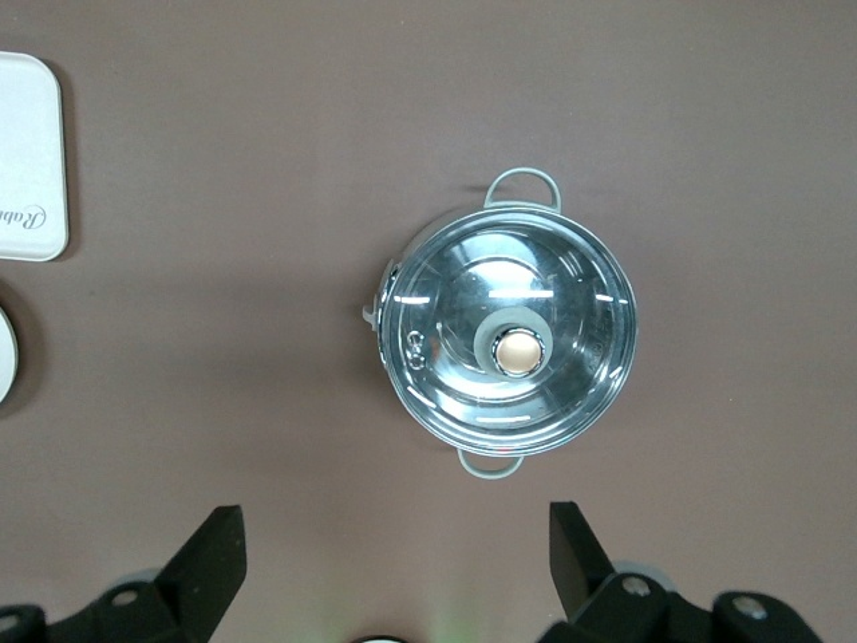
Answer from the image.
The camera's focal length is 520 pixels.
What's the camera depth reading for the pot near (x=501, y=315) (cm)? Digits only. 45.8
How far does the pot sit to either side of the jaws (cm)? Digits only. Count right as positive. 7.5
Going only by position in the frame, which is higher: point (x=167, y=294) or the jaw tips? point (x=167, y=294)
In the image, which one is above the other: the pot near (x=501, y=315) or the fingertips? the pot near (x=501, y=315)
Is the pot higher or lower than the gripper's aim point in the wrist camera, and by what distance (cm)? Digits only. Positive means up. 3.2
